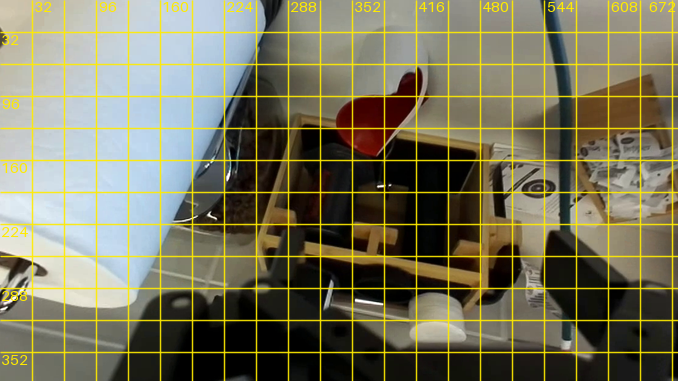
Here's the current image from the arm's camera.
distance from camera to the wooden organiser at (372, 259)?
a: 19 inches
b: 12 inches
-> a: 19 inches
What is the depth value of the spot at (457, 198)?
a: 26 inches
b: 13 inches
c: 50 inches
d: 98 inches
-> a: 26 inches
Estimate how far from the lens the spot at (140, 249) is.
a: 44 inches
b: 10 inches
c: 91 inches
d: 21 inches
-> b: 10 inches
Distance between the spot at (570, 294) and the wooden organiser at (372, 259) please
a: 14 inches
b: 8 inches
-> a: 14 inches
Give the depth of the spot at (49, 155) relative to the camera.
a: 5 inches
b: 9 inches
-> b: 9 inches
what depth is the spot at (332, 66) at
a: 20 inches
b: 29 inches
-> a: 20 inches
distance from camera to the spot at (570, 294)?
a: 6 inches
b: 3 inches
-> a: 6 inches
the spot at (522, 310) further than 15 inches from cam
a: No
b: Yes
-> b: Yes
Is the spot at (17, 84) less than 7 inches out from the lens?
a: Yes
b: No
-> b: No
